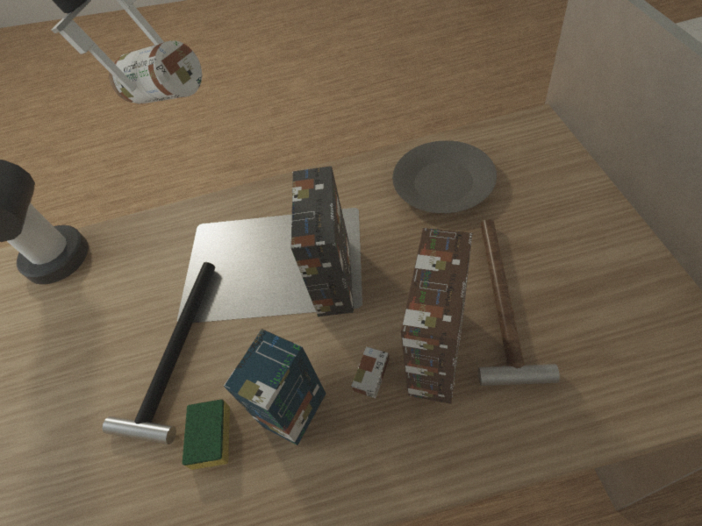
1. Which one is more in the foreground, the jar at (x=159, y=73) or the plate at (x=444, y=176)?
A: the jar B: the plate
A
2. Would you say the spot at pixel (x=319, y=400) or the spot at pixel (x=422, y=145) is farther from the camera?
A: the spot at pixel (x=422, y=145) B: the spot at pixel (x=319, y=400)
A
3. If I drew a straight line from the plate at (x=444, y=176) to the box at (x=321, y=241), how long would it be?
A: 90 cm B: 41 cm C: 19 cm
B
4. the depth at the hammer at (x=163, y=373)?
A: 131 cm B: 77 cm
B
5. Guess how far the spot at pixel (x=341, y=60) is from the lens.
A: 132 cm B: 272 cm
B
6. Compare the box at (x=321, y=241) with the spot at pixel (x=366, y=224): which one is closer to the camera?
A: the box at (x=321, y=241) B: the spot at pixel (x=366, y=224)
A
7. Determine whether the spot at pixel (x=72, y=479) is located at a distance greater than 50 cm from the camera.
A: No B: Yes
B
